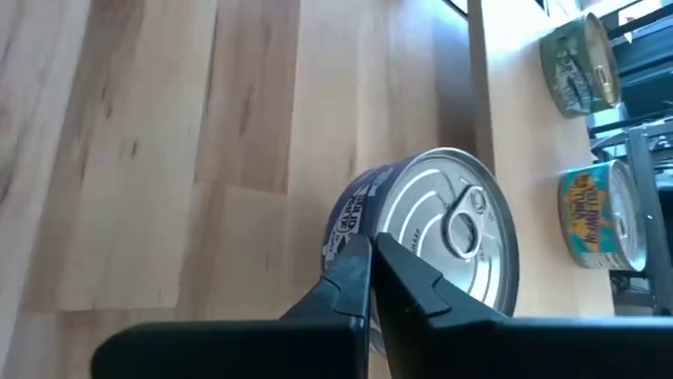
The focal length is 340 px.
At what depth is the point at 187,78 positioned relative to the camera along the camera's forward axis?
0.473 ft

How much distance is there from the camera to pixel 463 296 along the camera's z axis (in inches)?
2.64

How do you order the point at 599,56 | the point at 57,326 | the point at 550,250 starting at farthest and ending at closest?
1. the point at 599,56
2. the point at 550,250
3. the point at 57,326

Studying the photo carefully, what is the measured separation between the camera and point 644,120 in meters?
2.859

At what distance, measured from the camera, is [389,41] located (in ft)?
0.783

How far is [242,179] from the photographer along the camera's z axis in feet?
0.500

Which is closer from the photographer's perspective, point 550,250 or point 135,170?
point 135,170

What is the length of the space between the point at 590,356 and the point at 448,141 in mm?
242

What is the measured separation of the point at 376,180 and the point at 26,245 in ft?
0.371

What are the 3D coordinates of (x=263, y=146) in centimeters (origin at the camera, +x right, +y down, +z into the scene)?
(-3.8, -2.1, 16.2)

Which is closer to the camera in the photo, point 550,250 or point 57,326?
point 57,326

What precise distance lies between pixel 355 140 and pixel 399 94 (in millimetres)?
58

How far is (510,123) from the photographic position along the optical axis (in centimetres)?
23.5

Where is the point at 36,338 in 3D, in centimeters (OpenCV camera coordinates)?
(-9.2, 4.4, 10.2)

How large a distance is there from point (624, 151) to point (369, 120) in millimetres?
3397

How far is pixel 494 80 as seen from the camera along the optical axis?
23.2 cm

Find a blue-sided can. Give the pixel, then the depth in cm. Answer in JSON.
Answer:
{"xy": [442, 237], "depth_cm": 13.2}

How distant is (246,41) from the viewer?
0.165m
